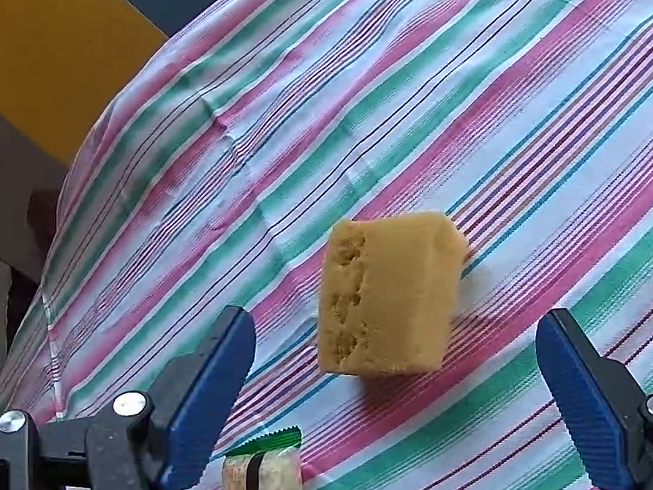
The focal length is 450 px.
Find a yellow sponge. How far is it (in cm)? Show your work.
Location: (391, 271)
Opposite edges: (384, 374), (399, 216)
Apparent size = sqrt((399 - 384)^2 + (374 - 216)^2) = 159 px
Physical size: about 6.5 cm
Depth = focal length * physical size / apparent size = 450 * 6.5 / 159 = 18.4 cm
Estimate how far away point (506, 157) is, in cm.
21.7
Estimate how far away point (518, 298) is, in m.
0.182
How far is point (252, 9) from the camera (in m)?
0.385
